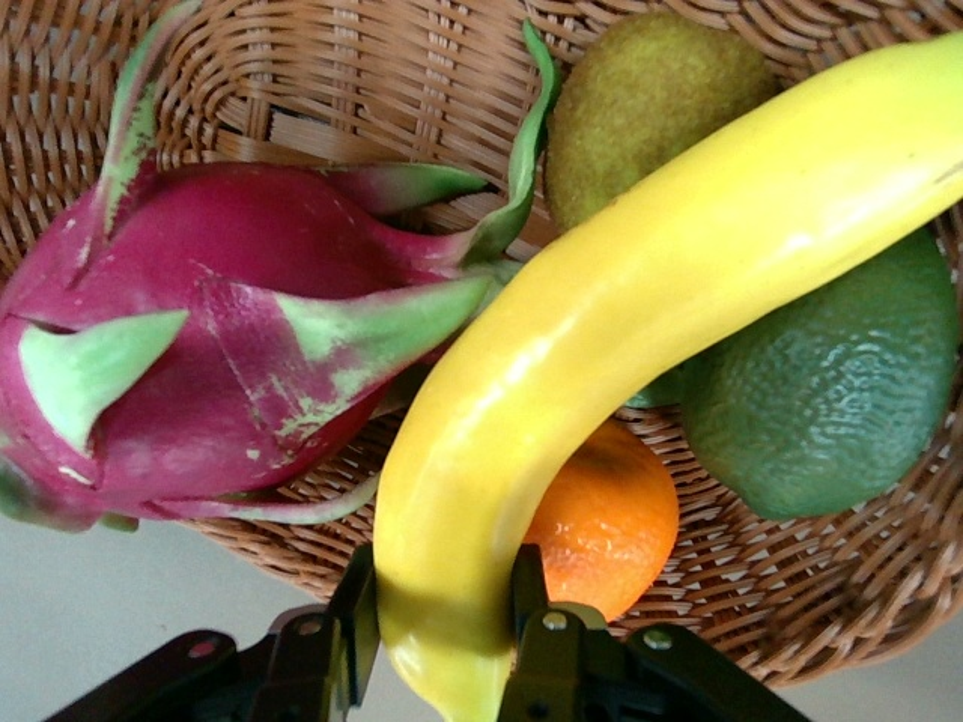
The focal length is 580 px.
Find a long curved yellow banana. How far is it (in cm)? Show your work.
Pixel: (632, 301)
Opposite edges: (382, 634), (911, 43)
Apparent size = √((911 − 382)² + (634 − 43)²) = 793 px
Physical size ≈ 16.6 cm
Distance from the camera = focal length × physical size / apparent size = 580 × 16.6 / 793 = 12.1 cm
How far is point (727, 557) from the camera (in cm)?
19.8
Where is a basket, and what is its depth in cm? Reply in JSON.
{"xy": [303, 77], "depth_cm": 20.2}
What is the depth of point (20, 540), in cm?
34.3
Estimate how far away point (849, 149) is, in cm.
10.4
